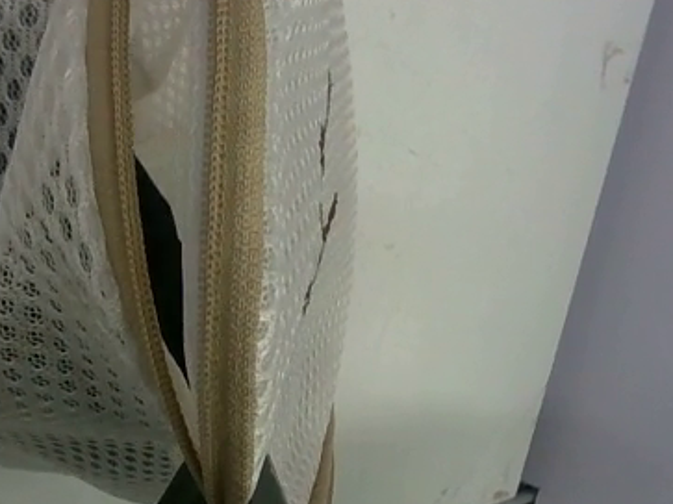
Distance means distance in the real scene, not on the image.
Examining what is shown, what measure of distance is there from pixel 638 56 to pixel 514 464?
0.438m

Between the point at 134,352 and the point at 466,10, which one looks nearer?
the point at 134,352

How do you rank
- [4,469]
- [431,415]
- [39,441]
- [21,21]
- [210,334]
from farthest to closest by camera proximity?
[431,415], [4,469], [39,441], [21,21], [210,334]

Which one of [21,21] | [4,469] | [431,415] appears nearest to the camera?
[21,21]

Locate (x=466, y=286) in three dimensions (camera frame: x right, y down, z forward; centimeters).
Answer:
(9.7, 2.7, 55.4)

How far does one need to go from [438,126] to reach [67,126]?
0.384 m

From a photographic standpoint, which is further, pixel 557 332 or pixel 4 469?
pixel 557 332

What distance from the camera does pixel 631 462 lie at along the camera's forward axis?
0.763 m

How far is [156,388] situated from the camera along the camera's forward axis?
11.1cm

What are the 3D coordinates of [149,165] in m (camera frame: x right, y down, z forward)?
(-0.028, -0.013, 0.109)

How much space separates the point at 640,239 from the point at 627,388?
15.8cm

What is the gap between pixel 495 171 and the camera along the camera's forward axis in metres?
0.554

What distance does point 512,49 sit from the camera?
21.03 inches

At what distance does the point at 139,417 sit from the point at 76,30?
66 millimetres

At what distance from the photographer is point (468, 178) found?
51.8cm

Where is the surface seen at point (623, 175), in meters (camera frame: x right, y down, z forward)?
(0.306, -0.080, 0.811)

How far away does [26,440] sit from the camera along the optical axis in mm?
143

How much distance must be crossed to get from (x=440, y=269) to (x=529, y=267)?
0.171 meters

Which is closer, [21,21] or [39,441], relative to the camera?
[21,21]

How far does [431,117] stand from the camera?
0.459 meters

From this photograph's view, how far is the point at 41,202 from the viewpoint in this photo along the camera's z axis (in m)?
0.108

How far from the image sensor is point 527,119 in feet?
1.914

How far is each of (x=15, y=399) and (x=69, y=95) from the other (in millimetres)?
62
